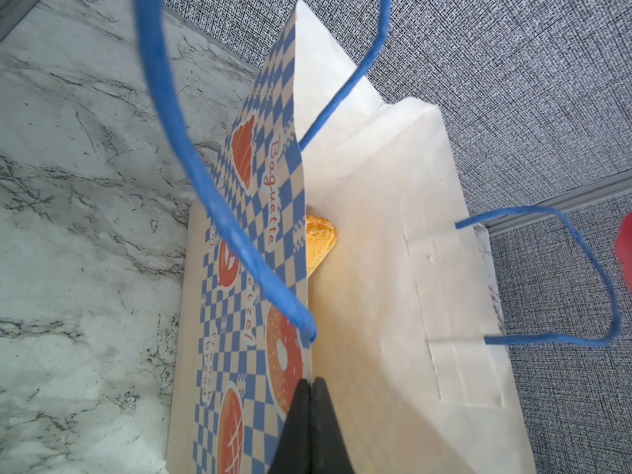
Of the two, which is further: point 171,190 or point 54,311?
point 171,190

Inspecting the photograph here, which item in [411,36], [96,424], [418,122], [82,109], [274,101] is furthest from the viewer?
[411,36]

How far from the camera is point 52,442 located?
8.66 inches

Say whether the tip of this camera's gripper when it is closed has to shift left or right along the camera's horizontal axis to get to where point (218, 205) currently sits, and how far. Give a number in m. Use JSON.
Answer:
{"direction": "left", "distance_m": 0.024}

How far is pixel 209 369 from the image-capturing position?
17.7cm

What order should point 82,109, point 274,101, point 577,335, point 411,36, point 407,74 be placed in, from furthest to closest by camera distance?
1. point 577,335
2. point 407,74
3. point 411,36
4. point 82,109
5. point 274,101

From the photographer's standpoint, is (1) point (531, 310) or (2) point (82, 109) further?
(1) point (531, 310)

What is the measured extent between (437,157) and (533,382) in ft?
2.64

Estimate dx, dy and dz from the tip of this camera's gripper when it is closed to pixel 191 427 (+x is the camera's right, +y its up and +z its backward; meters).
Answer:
(-0.091, -0.085, -0.104)

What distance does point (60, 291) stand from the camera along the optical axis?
249mm

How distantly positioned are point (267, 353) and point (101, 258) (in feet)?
0.89

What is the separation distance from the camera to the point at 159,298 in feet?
0.98

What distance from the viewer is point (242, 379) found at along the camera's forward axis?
12.9 centimetres

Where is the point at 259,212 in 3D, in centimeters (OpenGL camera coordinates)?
(-2.8, 1.1, -12.8)

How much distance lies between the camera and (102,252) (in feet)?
0.91

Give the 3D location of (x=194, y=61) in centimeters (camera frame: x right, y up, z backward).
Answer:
(-19.9, 26.7, -42.6)

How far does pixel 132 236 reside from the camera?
0.30 meters

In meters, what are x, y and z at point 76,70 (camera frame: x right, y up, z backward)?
(-0.295, 0.191, -0.314)

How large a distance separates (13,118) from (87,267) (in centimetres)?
16.6

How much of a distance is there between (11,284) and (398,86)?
2.082ft

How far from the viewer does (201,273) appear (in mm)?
236

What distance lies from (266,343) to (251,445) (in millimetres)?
43

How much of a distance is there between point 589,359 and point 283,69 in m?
0.90

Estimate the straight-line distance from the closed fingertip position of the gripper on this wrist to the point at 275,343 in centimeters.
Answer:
2.1

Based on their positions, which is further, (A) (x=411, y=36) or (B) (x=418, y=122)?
(A) (x=411, y=36)

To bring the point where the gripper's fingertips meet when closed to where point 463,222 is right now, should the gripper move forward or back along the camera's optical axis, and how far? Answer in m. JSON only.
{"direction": "forward", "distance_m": 0.092}

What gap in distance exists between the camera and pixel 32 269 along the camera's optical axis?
0.24 meters
